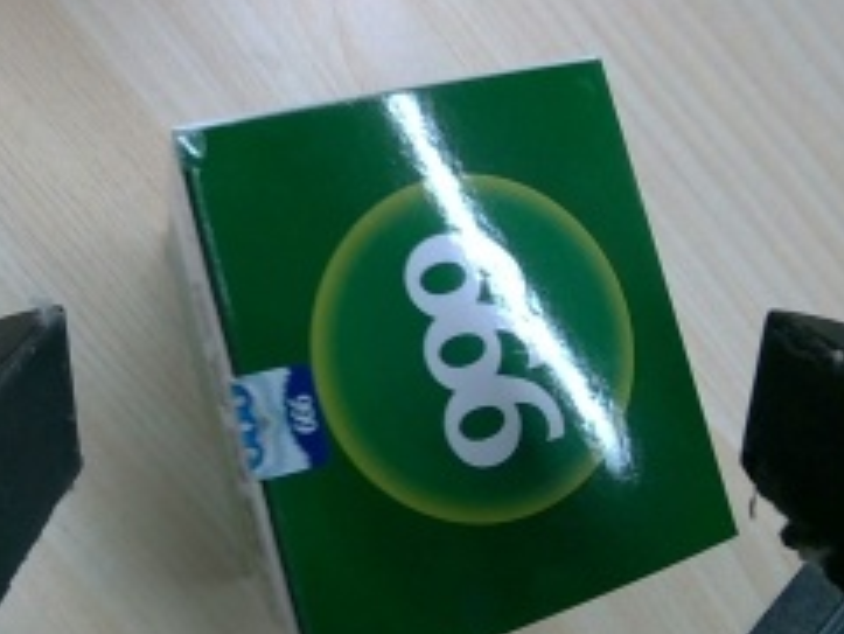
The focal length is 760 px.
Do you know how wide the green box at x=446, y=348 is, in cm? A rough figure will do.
7 centimetres

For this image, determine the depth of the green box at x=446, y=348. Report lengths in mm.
116 millimetres

